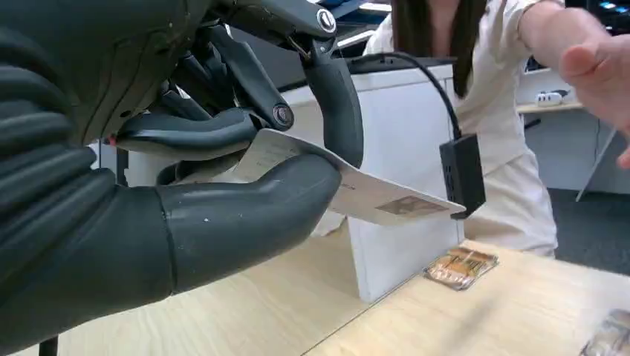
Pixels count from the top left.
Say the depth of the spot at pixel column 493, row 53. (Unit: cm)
About 54.6 centimeters
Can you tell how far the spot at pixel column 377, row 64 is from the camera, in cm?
About 33.9 centimeters
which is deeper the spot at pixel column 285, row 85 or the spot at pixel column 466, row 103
The spot at pixel column 466, row 103
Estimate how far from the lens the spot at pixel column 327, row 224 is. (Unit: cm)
About 61.1 centimeters
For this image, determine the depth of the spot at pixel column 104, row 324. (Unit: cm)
About 40.7 centimeters
